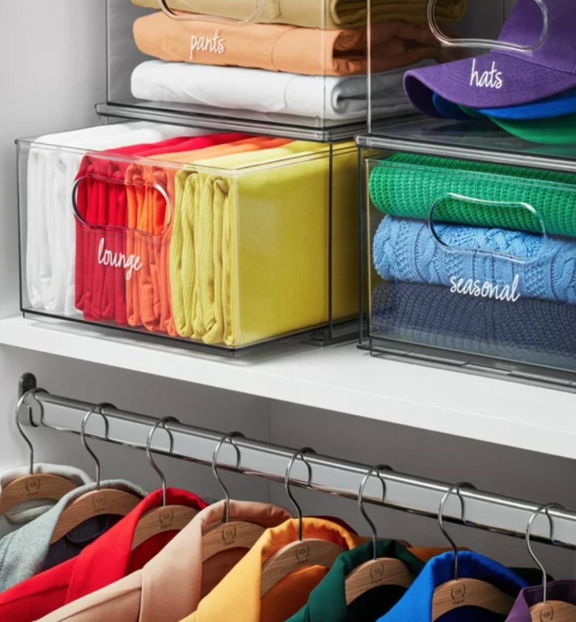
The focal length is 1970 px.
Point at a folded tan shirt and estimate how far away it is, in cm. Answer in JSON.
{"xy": [285, 44], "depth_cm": 243.0}
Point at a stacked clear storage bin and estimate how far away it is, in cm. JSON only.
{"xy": [190, 231], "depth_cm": 238.5}
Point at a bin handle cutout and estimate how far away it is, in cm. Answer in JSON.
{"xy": [482, 251], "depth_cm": 227.3}
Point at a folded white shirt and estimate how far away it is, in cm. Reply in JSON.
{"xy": [268, 90], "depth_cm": 245.7}
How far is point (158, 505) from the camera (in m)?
2.461
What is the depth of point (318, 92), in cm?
241.4
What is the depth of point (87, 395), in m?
2.737
